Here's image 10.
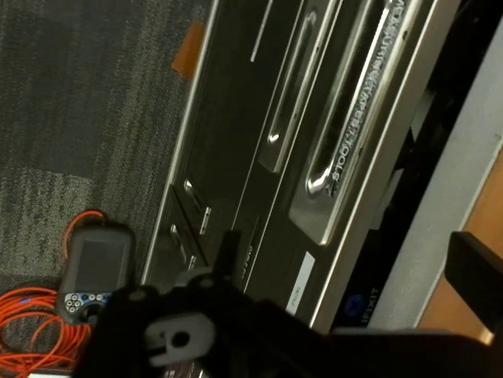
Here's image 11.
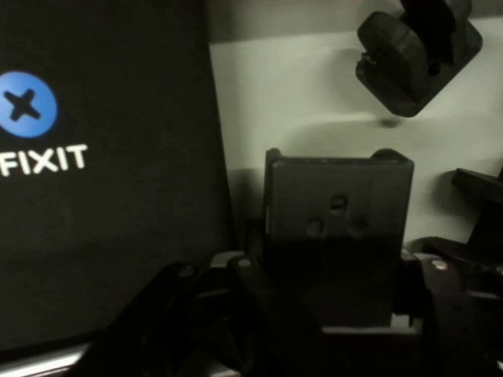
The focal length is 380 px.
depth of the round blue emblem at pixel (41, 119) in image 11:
12.9 cm
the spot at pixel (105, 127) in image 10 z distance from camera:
98.2 cm
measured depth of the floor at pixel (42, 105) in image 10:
92.1 cm
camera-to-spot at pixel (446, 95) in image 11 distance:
16.2 cm
